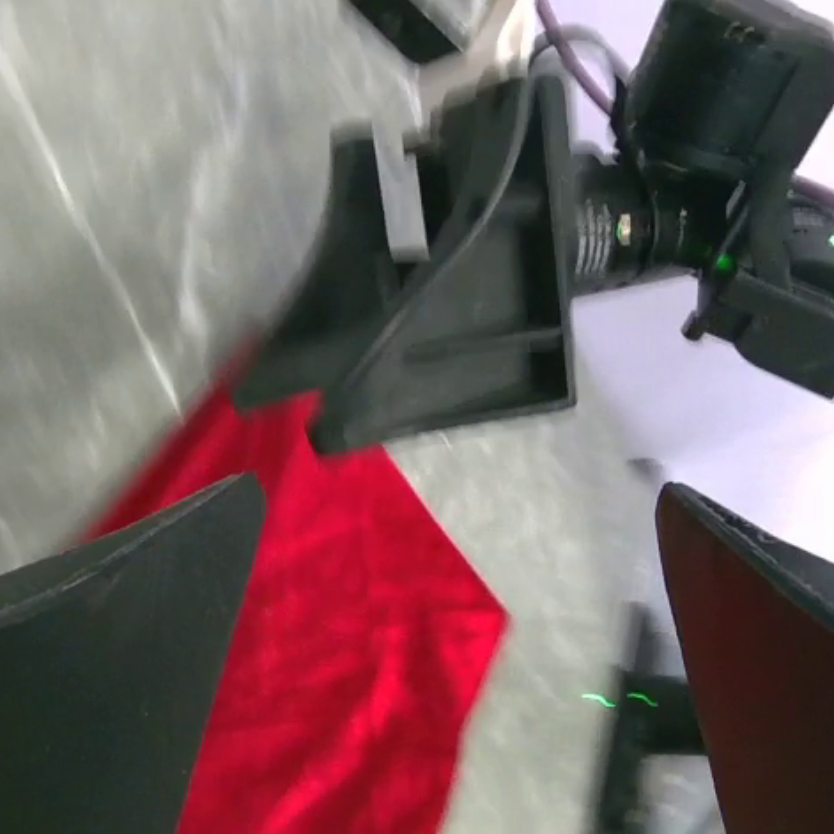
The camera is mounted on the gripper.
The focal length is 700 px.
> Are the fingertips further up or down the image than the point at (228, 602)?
up
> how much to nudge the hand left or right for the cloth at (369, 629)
left: 0.050 m
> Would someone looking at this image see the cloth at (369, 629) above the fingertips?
no
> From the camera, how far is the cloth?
approx. 0.336 m
